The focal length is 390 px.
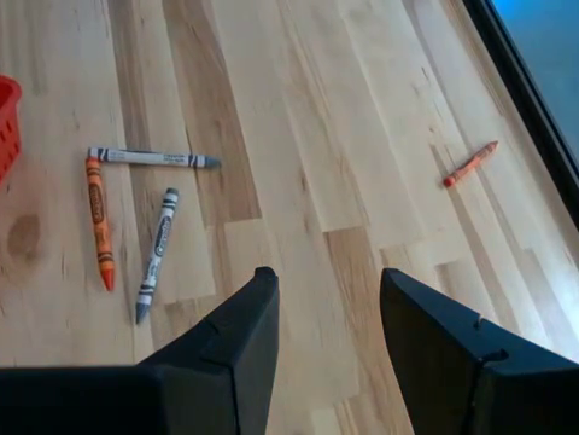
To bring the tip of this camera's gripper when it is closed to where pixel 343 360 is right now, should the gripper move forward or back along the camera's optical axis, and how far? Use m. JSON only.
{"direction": "forward", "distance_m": 0.164}

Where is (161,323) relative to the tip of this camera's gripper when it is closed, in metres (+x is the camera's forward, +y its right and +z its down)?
(0.141, -0.095, 0.048)

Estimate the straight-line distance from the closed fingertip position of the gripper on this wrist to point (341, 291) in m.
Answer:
0.19

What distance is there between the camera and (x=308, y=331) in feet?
0.90

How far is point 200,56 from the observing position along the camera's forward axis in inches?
13.24

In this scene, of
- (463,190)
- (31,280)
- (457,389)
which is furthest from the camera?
(463,190)

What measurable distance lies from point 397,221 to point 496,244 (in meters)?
0.10

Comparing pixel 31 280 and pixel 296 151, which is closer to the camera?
pixel 31 280

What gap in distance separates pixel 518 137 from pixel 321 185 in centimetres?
24.6

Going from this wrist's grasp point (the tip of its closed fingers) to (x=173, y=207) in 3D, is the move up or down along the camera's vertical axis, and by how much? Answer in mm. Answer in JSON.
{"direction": "up", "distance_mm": 26}

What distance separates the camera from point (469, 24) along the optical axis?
46.4 cm

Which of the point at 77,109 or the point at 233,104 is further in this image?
the point at 233,104

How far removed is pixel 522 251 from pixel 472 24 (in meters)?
0.29

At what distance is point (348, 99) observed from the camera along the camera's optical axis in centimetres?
36.5

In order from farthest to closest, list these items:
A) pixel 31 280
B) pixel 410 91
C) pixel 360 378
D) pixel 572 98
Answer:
pixel 572 98 → pixel 410 91 → pixel 360 378 → pixel 31 280

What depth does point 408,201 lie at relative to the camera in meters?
0.34

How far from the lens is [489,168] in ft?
1.25

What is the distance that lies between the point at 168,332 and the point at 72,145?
147 mm

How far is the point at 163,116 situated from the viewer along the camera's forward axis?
304 millimetres

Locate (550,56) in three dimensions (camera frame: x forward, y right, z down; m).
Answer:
(2.102, 1.446, -0.892)

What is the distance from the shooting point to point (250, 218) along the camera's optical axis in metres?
0.29

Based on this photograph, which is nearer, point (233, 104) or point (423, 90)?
point (233, 104)

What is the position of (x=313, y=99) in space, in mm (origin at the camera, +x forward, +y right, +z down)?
(353, 22, -106)

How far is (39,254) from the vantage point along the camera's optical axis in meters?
0.24

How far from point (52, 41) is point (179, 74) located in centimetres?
9.5

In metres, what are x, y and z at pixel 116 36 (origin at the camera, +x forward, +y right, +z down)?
(0.320, -0.141, -0.147)

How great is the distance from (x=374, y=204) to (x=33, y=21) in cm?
30.5
